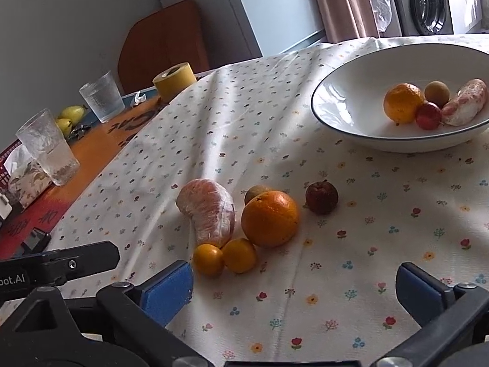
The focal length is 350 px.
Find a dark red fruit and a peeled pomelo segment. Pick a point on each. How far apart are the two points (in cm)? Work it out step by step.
Dark red fruit: pixel (322, 197), depth ≈ 26.4 cm
Peeled pomelo segment: pixel (209, 212), depth ≈ 28.9 cm
Offset in the image plane ≈ 9.5 cm
Depth offset = 28.9 - 26.4 = 2.5 cm
Straight-line distance = √(offset in the image plane² + depth offset²) = √(9.5² + 2.5²) = 9.8 cm
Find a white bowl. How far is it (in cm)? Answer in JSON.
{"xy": [343, 107], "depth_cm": 36.0}
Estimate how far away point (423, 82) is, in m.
0.366
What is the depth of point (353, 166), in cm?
30.2
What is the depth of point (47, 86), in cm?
105.9
